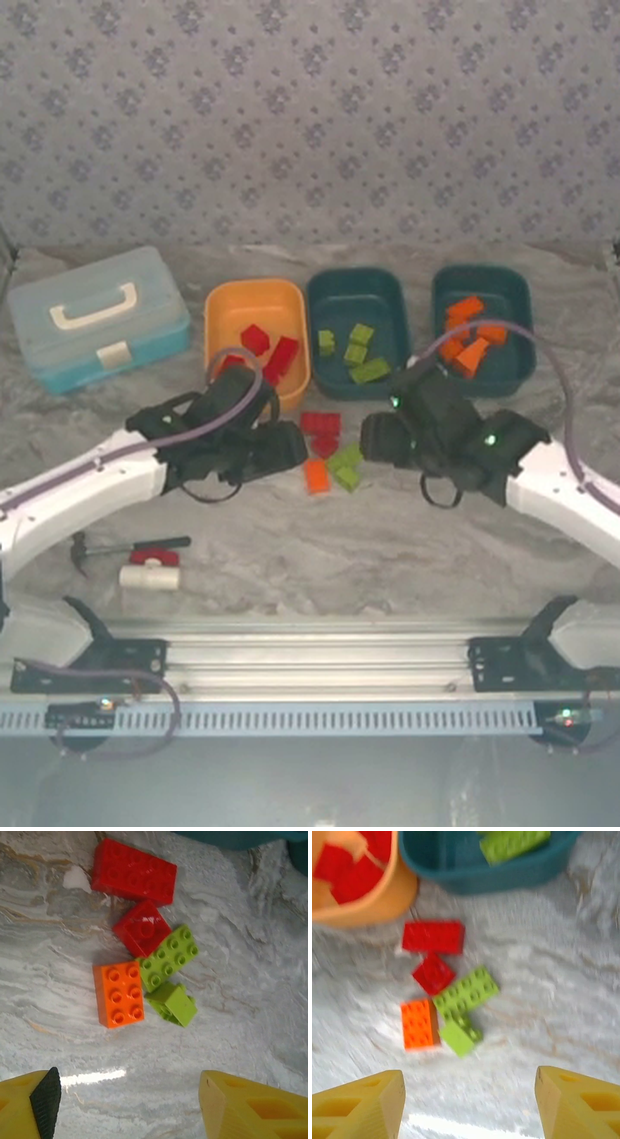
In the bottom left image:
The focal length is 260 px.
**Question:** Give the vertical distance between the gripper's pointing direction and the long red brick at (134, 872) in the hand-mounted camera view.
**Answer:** Moving 2.6in up aligns it.

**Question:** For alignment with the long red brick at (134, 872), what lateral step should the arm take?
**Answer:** Roughly 0.2in right for the long red brick at (134, 872).

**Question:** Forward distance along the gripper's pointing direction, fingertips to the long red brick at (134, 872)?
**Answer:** About 5.4in, forward only.

